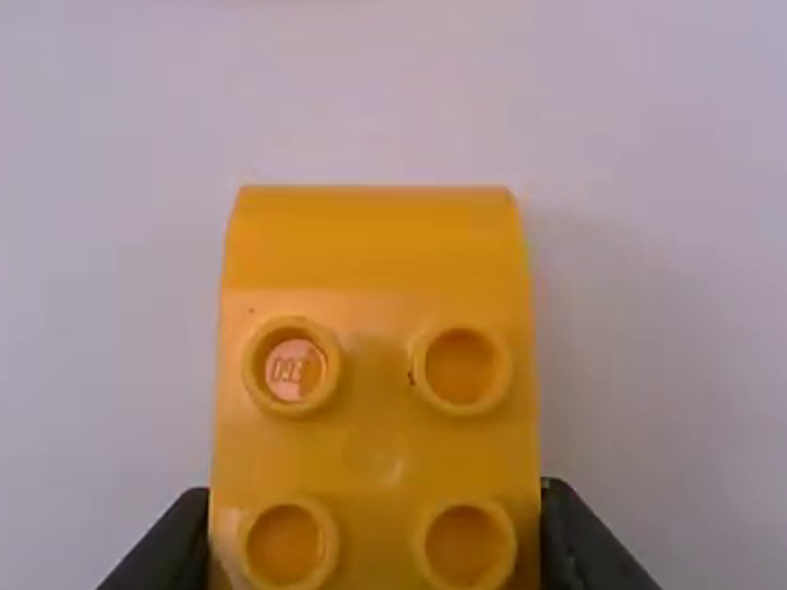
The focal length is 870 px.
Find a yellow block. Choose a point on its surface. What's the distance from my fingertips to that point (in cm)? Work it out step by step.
Where the fingertips would meet: pixel (372, 533), depth ≈ 9.5 cm
Yellow block: pixel (375, 475), depth ≈ 8.1 cm
Forward = object depth − fingertip depth = 8.1 − 9.5 = -1.4 cm
Right of the fingertips ≈ 0.0 cm
Down from the fingertips ≈ -1.1 cm
Total distance = √(forward² + right² + down²) = √((-1.4)² + 0.0² + (-1.1)²) = 1.8 cm
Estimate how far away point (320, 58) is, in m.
0.121
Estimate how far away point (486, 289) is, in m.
0.086
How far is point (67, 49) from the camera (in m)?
0.125
